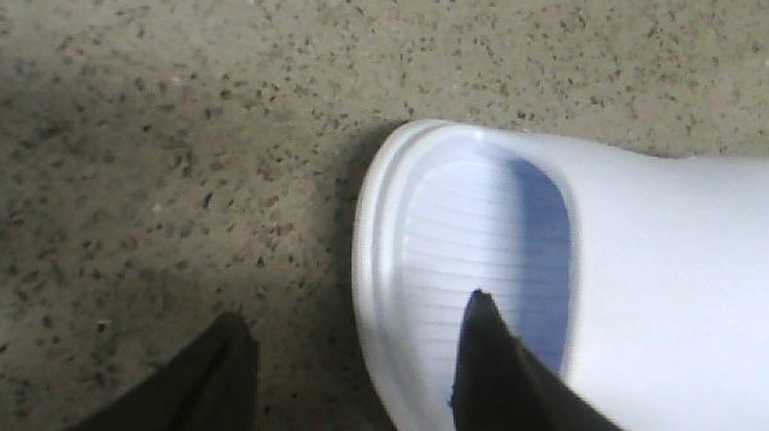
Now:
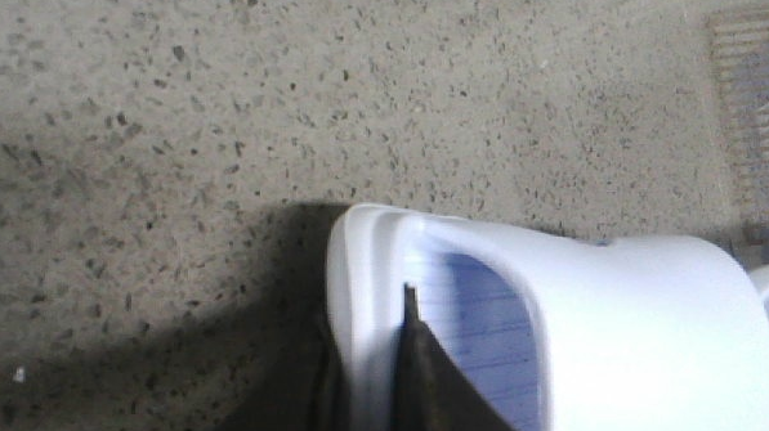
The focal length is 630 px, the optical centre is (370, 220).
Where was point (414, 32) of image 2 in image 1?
out of view
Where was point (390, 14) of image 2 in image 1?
out of view
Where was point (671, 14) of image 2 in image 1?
out of view
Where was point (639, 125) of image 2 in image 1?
out of view
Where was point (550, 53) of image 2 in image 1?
out of view
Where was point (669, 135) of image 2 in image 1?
out of view
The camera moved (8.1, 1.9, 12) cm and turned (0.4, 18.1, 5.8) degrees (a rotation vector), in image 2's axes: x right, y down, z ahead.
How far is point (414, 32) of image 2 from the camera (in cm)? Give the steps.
In image 1: out of view, so can't triangulate
Estimated depth: about 19.3 cm
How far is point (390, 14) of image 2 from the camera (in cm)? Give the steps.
In image 1: out of view, so can't triangulate
Estimated depth: about 18.7 cm
